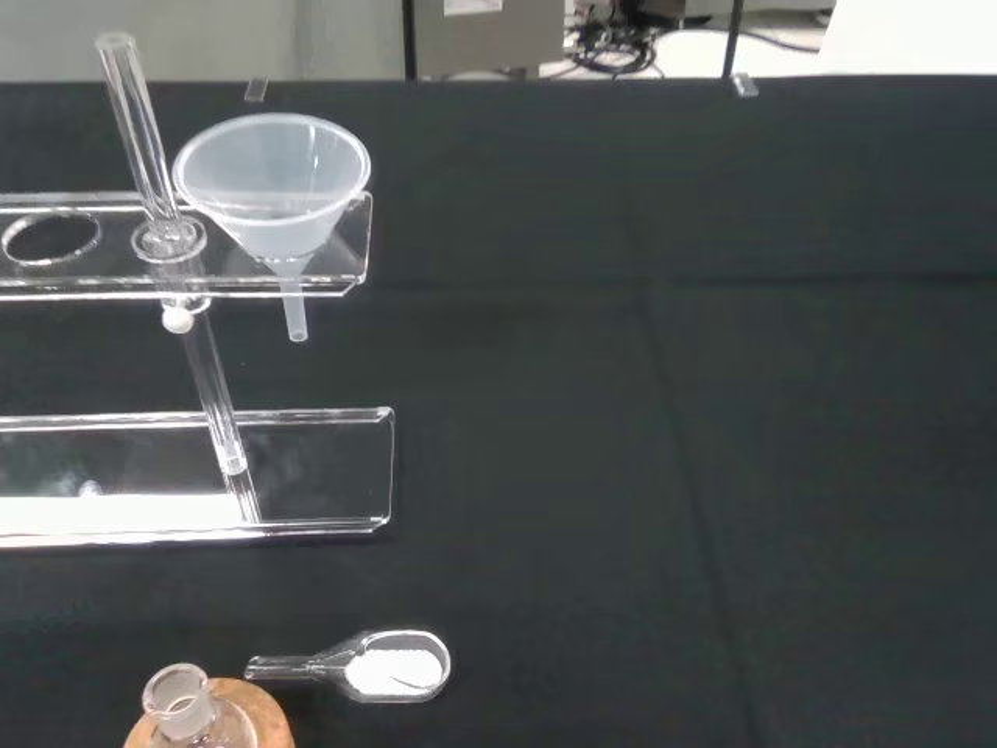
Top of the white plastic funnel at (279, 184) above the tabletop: 0.23 meters
